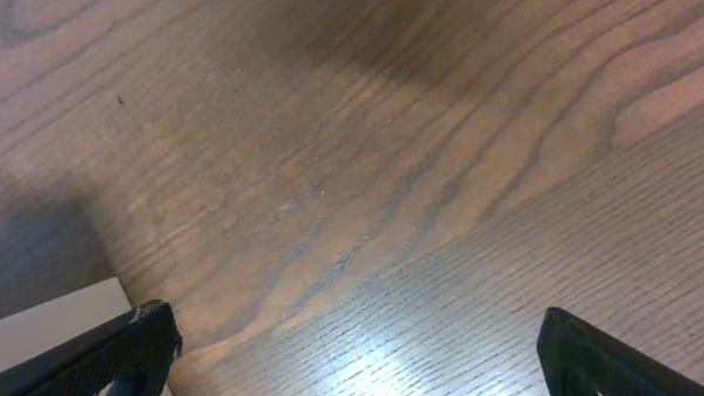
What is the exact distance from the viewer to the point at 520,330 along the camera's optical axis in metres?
0.211

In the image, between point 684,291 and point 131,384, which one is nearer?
point 131,384

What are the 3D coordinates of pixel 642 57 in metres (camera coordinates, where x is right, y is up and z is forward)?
(0.149, 0.072, 0.192)

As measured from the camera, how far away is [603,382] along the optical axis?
7.1 centimetres

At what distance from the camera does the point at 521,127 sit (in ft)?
0.666

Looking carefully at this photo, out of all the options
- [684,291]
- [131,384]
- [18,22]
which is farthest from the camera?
[18,22]

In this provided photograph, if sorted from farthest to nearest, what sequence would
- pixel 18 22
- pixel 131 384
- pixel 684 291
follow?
pixel 18 22
pixel 684 291
pixel 131 384

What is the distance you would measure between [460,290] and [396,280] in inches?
1.44

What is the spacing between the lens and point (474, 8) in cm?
20.2

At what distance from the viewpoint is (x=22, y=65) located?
0.246m

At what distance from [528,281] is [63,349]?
0.206 m

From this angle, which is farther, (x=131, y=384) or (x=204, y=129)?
(x=204, y=129)

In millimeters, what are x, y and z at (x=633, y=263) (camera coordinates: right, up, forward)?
(150, -35, 199)

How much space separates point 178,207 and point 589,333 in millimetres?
226

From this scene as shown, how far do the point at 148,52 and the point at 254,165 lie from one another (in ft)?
0.322

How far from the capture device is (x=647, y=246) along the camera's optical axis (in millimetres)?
198

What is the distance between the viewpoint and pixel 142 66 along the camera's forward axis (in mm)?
234

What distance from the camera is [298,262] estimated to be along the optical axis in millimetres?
227

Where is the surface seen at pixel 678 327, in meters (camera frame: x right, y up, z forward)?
(0.173, -0.069, 0.199)

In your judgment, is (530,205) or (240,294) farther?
(240,294)

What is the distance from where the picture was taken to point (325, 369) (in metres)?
0.230

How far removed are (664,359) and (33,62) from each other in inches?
16.44
